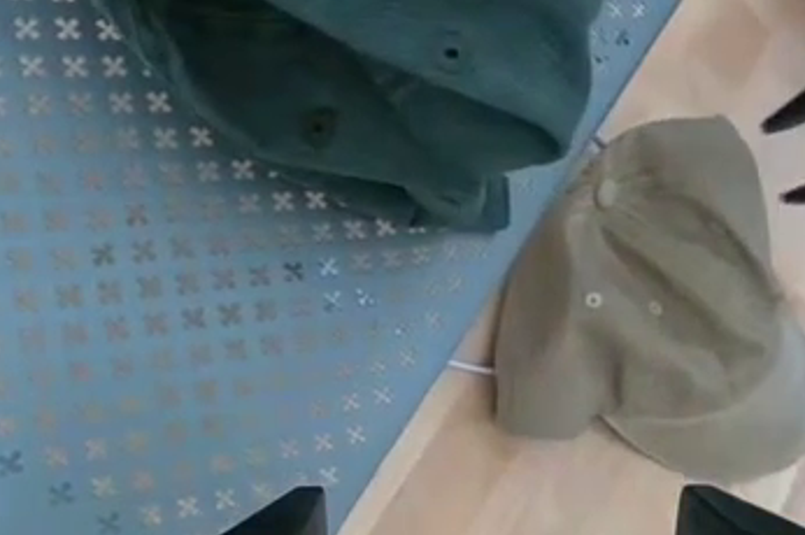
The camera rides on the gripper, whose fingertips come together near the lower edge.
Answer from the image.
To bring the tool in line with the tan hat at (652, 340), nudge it right.
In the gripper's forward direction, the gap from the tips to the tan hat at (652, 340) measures 27.7 cm.
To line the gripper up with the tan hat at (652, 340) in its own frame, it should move 10.4 cm to the right and 5.8 cm down.
